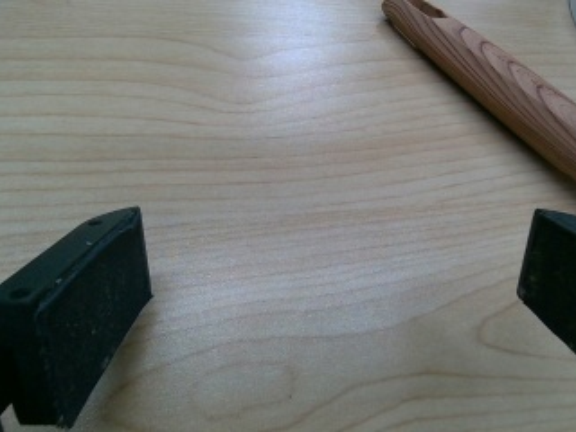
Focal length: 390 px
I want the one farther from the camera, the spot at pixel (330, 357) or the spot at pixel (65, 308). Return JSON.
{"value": "spot at pixel (330, 357)"}

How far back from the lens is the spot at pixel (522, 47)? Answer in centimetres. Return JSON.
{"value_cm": 18.8}

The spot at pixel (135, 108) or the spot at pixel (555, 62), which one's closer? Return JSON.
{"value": "spot at pixel (135, 108)"}

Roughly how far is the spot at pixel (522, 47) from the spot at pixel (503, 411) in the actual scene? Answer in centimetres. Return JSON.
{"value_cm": 17.1}

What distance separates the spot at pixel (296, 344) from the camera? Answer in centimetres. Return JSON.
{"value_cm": 10.1}

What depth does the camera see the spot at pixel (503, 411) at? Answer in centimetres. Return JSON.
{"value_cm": 9.8}

